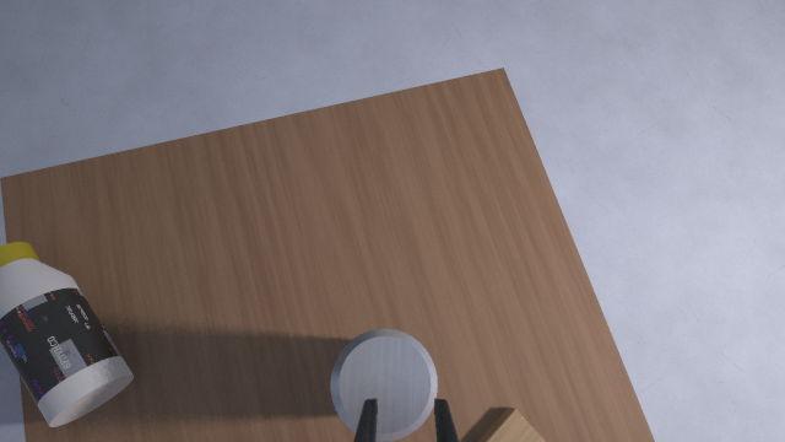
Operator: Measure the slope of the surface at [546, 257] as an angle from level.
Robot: about 0°
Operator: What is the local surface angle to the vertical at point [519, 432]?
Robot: about 90°
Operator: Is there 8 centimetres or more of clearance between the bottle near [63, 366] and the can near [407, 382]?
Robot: yep
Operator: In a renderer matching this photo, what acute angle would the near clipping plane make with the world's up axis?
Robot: about 73°
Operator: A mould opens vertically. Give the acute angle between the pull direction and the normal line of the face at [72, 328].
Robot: about 45°
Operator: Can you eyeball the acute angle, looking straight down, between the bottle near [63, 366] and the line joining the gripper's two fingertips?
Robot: about 53°
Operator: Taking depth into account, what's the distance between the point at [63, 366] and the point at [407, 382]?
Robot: about 22 centimetres
